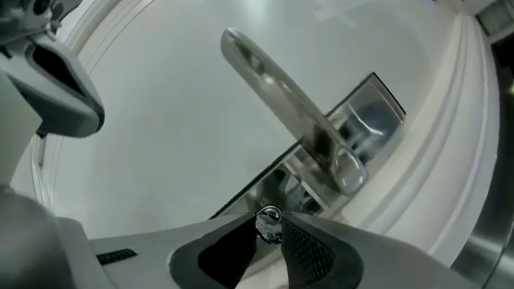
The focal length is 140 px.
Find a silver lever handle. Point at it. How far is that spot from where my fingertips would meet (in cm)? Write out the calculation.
Where the fingertips would meet: at (261, 210), depth ≈ 10.7 cm
Silver lever handle: at (344, 170), depth ≈ 7.3 cm
Forward = object depth - fingertip depth = 7.3 - 10.7 = -3.4 cm
Right of the fingertips ≈ 4.9 cm
Down from the fingertips ≈ -3.8 cm
Total distance = sqrt(forward^2 + right^2 + down^2) = sqrt((-3.4)^2 + 4.9^2 + (-3.8)^2) = 7.1 cm
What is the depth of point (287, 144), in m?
0.14
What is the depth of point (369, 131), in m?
0.13
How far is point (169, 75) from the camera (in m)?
0.15
